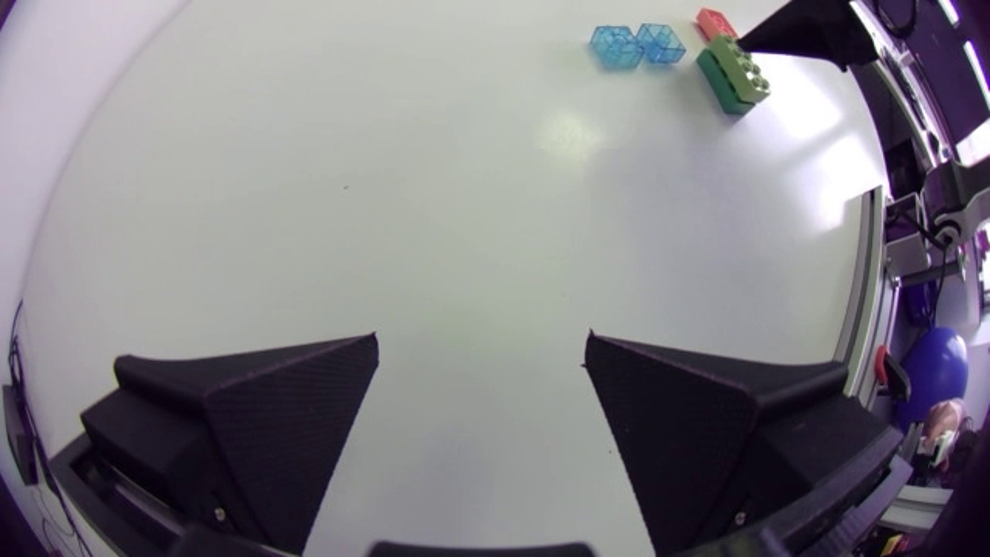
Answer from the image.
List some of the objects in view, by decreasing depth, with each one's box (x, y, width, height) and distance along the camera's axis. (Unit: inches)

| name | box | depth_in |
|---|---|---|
| red toy block | [696, 8, 42, 32] | 9.5 |
| green toy block | [696, 48, 59, 66] | 8.9 |
| blue translucent cube | [636, 23, 49, 40] | 8.8 |
| blue translucent cube | [591, 26, 53, 44] | 8.7 |
| green toy block | [708, 36, 62, 68] | 7.9 |

